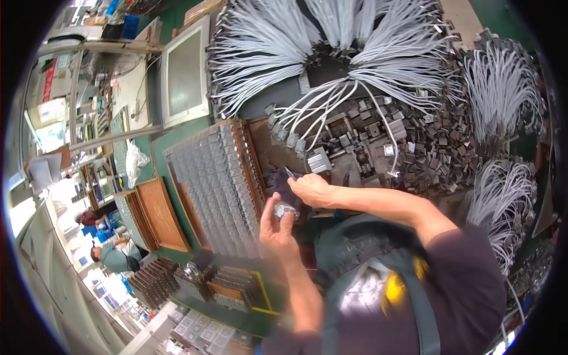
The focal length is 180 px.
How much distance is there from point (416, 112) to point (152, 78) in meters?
1.394

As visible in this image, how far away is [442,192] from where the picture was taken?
48.0cm

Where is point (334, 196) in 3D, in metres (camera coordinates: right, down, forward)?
(0.103, 0.047, 0.400)

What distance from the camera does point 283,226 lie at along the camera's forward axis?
333 millimetres

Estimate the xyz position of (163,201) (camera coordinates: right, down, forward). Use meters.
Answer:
(-0.732, 0.154, 0.882)

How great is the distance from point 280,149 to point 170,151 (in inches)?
17.52

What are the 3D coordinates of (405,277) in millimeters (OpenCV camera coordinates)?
(195, 170, 221)

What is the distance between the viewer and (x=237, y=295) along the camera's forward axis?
1.694 m

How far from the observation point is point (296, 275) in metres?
0.356

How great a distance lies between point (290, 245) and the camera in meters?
0.334

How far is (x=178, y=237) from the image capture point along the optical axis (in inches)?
36.67

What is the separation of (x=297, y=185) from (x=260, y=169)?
25.0 cm

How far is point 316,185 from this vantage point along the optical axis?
43.9cm

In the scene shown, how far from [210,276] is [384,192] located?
2.336 metres

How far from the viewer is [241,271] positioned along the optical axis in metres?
1.992

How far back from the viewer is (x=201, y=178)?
585 mm

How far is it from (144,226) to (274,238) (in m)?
1.297

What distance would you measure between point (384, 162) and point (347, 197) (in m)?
0.198
